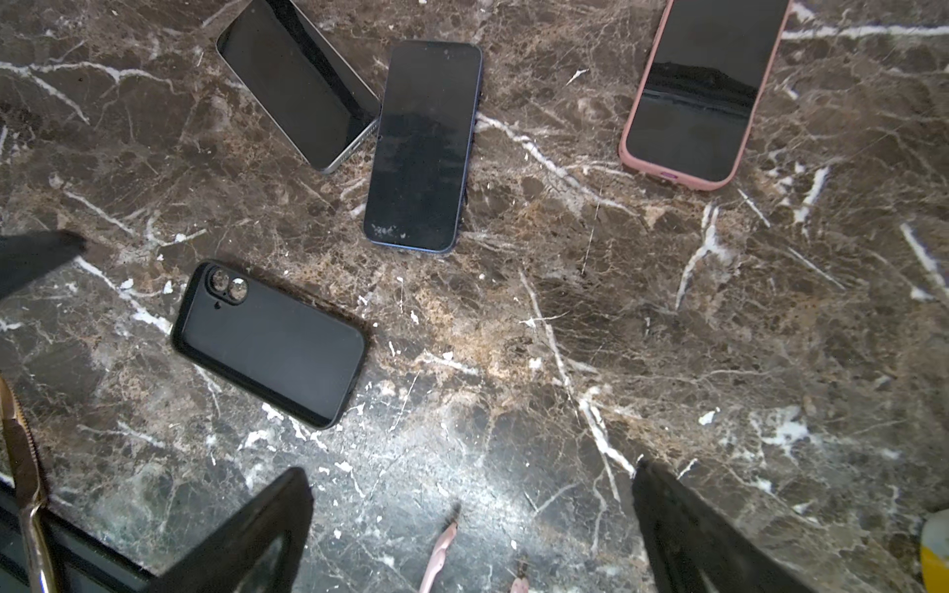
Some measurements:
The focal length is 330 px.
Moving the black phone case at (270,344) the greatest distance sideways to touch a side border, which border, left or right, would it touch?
Right.

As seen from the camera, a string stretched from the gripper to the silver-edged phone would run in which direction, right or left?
Left.

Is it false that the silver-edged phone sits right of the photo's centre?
Yes.

